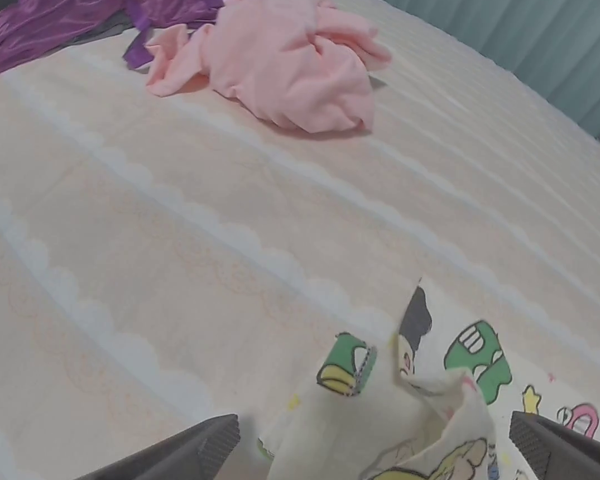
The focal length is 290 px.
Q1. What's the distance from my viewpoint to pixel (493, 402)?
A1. Around 12.0 centimetres

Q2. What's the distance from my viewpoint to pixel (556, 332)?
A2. Around 15.6 centimetres

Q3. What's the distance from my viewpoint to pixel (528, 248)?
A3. Around 20.7 centimetres

